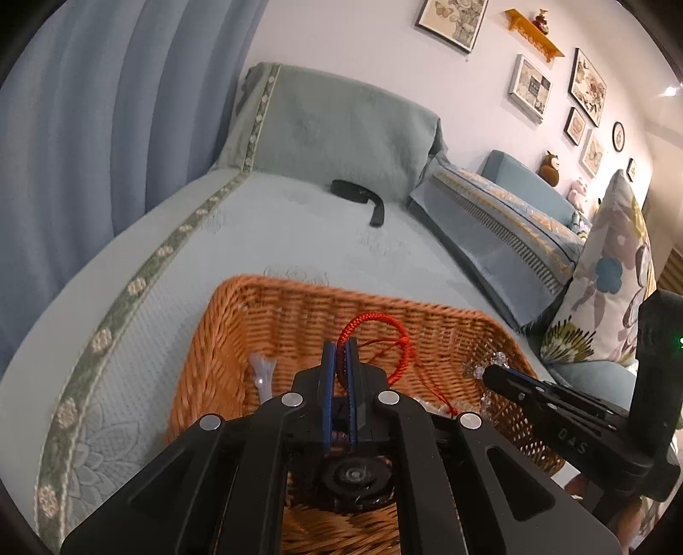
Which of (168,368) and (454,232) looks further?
(454,232)

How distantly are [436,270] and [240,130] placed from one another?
802 mm

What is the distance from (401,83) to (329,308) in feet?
3.770

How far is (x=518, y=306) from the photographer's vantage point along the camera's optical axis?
0.445 meters

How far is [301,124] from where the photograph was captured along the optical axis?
2.666 ft

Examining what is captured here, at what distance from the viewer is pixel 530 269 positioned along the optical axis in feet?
1.464

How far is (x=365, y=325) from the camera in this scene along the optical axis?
0.228 meters

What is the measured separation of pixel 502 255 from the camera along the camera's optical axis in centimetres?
52.3

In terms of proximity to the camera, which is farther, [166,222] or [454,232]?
[454,232]

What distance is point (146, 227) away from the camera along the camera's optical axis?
35.4cm

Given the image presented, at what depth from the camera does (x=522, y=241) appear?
19.06 inches

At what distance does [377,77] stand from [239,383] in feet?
3.933

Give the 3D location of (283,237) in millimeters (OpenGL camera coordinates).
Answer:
(-98, 76, -433)

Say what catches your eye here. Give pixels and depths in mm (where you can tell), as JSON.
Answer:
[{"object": "small translucent clip", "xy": [263, 374], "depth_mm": 175}, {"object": "orange basket", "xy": [299, 316], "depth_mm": 214}, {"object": "pale green sofa cover", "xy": [299, 231], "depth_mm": 472}, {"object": "red cord bracelet", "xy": [375, 331]}, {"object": "black strap", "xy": [359, 199], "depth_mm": 828}]

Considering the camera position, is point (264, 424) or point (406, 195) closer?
point (264, 424)

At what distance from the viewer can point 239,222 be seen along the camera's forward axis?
440 mm

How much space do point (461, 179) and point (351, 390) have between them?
2.903 feet

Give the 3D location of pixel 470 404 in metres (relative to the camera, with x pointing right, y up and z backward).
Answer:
(0.128, -0.120, -0.217)
